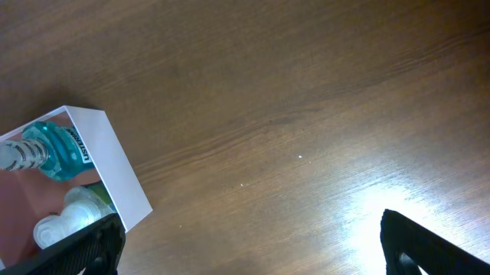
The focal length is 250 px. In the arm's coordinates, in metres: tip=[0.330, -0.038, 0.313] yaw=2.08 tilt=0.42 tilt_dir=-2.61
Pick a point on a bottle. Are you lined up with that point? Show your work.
Bottle: pixel (50, 150)
Where the gripper would land: (245, 156)
Gap right in the image: about -0.227 m
Gap up in the image: about 0.017 m
Image right, in the arm's axes = (cos(yaw), sin(yaw)) = (cos(2.08), sin(2.08)) = (-0.487, 0.873)
Image up, in the arm's axes = (-sin(yaw), cos(yaw)) = (-0.873, -0.487)
Move = gap right * image right + gap up * image up = -0.227 * (-0.487, 0.873) + 0.017 * (-0.873, -0.487) = (0.096, -0.206) m
Goal = tip + move = (0.330, -0.038) + (0.096, -0.206) = (0.426, -0.244) m
Length of the move = sqrt(0.096^2 + (-0.206)^2) = 0.227 m
Lined up (within 0.02 m)? 0.227 >= 0.02, so no
